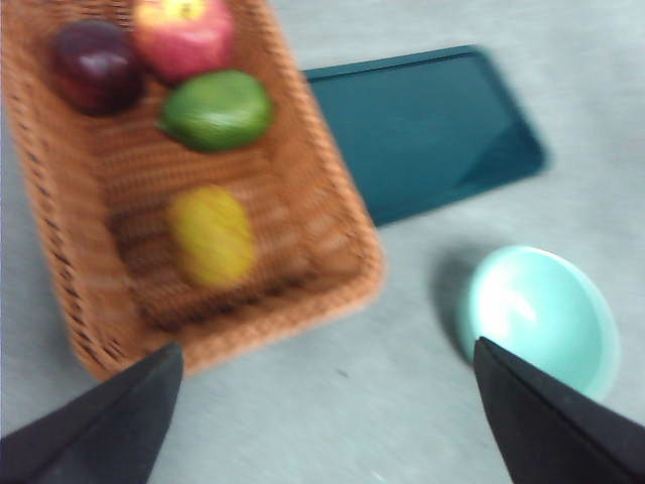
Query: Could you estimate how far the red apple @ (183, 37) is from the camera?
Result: 0.322 meters.
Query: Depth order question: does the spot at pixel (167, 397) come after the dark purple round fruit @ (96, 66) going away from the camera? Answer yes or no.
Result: No.
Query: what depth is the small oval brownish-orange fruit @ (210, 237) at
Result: 0.294 meters.
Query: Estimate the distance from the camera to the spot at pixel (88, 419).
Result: 0.083 meters.
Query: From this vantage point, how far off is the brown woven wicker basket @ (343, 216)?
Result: 0.327 meters.
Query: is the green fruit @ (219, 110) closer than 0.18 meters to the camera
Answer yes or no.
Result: No.
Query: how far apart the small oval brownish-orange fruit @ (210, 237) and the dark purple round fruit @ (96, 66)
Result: 0.139 meters.
